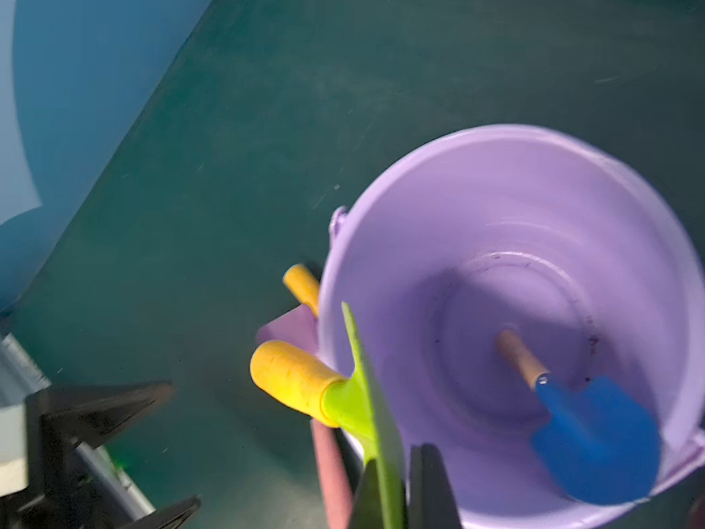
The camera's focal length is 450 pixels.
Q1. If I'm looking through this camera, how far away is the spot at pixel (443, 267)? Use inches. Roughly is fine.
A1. 16 inches

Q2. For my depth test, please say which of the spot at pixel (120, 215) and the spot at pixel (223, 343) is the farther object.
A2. The spot at pixel (120, 215)

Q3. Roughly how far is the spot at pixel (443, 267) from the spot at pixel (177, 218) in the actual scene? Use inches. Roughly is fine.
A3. 14 inches

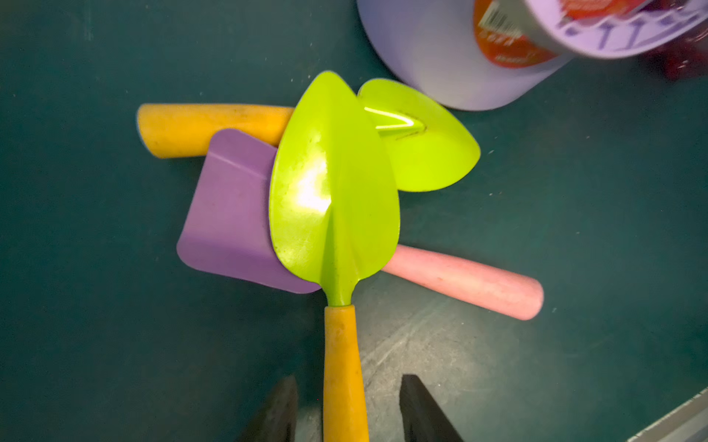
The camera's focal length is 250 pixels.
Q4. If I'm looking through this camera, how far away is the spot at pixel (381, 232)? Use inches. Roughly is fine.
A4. 5 inches

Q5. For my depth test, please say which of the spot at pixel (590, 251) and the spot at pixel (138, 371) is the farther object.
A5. The spot at pixel (590, 251)

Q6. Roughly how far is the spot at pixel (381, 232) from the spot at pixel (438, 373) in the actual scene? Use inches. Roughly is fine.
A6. 4 inches

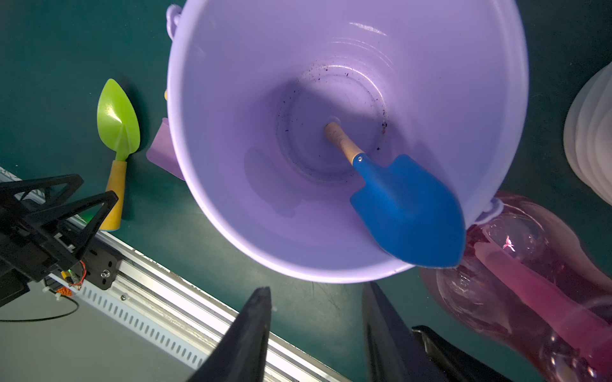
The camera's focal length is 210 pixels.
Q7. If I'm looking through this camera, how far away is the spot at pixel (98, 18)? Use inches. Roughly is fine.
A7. 13 inches

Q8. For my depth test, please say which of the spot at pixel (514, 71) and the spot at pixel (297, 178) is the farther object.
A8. The spot at pixel (297, 178)

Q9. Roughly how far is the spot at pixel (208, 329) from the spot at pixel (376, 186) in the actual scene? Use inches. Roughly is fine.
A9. 15 inches

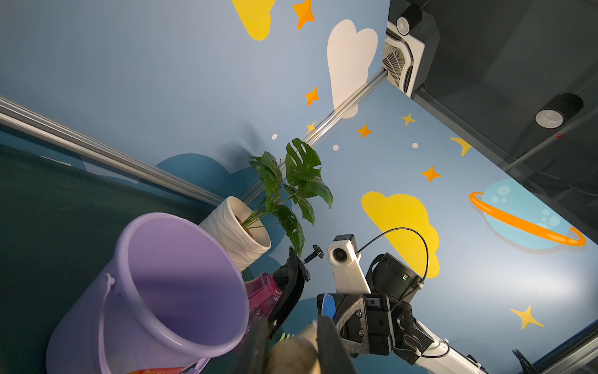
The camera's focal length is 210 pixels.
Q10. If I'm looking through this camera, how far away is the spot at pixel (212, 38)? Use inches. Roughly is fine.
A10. 17 inches

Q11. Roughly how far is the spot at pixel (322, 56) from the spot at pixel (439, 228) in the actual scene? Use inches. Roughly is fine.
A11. 25 inches

